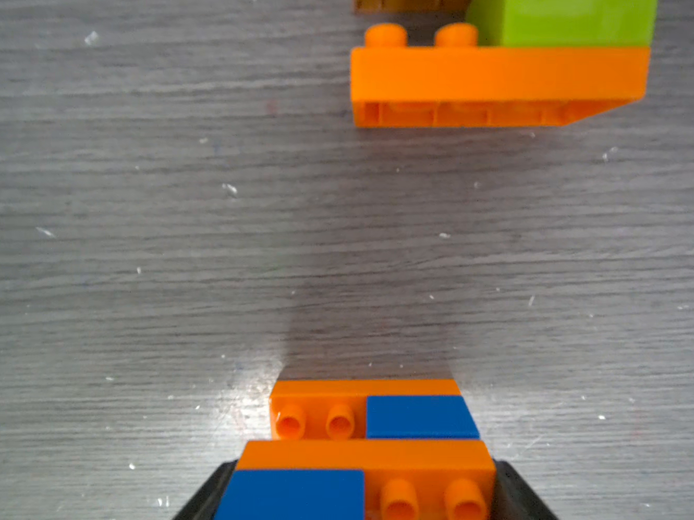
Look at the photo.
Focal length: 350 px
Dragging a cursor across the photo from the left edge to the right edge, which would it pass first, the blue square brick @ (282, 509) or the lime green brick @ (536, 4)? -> The blue square brick
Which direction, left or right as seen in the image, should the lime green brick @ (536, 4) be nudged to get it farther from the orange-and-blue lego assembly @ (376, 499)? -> Right
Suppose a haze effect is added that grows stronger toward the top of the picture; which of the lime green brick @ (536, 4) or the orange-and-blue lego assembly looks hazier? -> The lime green brick
